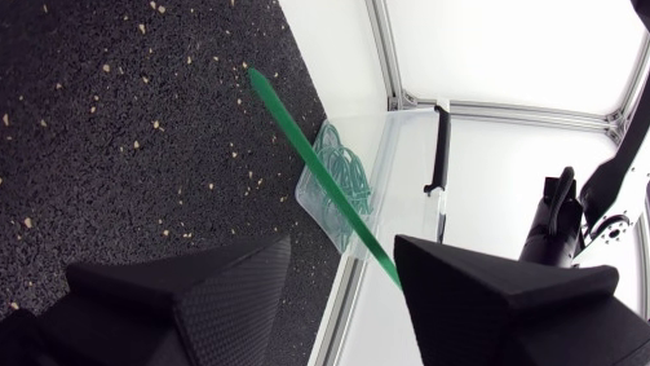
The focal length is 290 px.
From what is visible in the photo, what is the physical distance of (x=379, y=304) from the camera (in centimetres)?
59.8

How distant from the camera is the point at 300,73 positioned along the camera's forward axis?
35.2cm

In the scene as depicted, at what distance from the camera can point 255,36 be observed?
263 mm

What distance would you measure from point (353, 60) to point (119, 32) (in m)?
0.475

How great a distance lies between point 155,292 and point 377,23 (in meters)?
0.721

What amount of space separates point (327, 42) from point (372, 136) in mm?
186

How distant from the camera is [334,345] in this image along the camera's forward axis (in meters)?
0.539

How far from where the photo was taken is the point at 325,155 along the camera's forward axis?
15.01 inches

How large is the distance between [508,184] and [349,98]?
459 millimetres

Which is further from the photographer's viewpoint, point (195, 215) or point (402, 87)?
point (402, 87)

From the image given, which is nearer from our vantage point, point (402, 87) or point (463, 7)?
point (463, 7)

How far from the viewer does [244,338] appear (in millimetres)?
81

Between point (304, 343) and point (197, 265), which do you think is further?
point (304, 343)

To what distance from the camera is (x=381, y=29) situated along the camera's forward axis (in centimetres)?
63.3

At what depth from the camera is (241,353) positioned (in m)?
0.077

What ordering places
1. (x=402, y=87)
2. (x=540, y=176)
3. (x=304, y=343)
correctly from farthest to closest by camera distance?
1. (x=402, y=87)
2. (x=540, y=176)
3. (x=304, y=343)

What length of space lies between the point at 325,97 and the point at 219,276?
0.411m

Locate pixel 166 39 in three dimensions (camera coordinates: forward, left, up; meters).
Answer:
(0.174, 0.119, 0.102)

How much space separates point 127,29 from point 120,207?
4.65 inches

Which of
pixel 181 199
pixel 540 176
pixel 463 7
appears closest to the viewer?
pixel 181 199

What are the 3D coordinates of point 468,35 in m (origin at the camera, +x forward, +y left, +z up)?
(0.594, -0.350, 0.361)

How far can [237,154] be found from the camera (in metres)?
0.268

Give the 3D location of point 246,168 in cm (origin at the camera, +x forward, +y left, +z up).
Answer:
(28.3, 7.8, 1.3)
